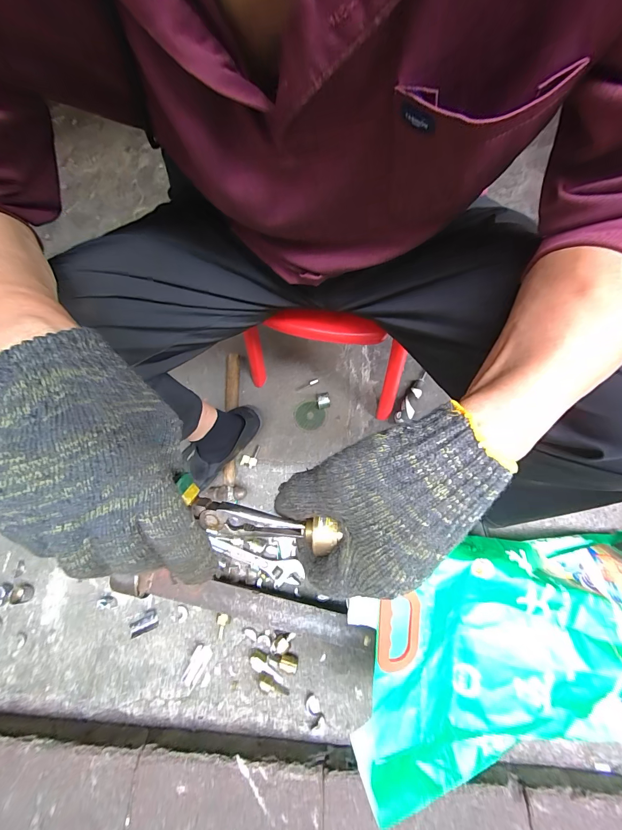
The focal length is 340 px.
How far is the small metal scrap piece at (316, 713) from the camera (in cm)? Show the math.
Endpoints: (310, 693), (320, 738)
Actual span ≈ 7.9 cm
Span in the image = √((320 − 310)² + (738 − 693)²) = 46 px
Depth = focal length × actual span / span in the image = 340 × 7.9 / 46 = 58.4 cm
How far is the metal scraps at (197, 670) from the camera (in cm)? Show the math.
Endpoints: (207, 645), (187, 689)
Actual span ≈ 8.9 cm
Span in the image = √((207 − 187)² + (689 − 645)²) = 48 px
Depth = focal length × actual span / span in the image = 340 × 8.9 / 48 = 63.0 cm
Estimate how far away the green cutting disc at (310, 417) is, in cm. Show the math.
Endpoints: (294, 415), (325, 415)
Actual span ≈ 6.7 cm
Span in the image = 325 − 294 = 31 px
Depth = focal length × actual span / span in the image = 340 × 6.7 / 31 = 73.5 cm
